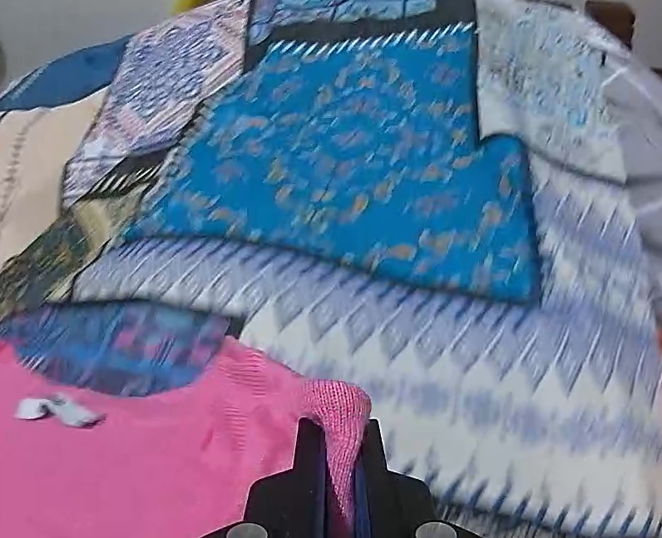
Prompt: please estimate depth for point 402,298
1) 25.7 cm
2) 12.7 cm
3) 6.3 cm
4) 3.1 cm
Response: 1)

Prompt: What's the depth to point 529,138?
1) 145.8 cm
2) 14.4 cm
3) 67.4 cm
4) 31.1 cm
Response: 4)

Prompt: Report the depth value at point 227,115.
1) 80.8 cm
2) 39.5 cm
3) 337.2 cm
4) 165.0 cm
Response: 2)

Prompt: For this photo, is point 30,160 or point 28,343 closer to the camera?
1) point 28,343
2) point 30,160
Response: 1)

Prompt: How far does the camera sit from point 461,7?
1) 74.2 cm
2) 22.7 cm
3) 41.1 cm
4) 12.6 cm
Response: 3)

